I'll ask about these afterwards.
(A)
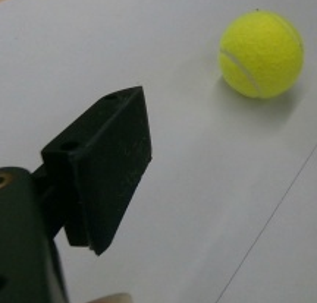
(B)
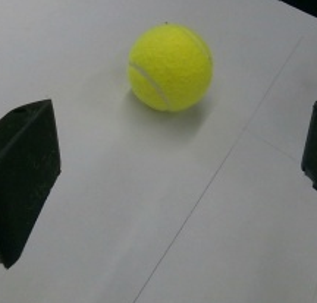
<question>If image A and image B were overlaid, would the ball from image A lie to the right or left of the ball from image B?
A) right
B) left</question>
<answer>A)</answer>
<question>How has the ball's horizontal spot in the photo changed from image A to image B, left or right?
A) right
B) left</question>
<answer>B)</answer>
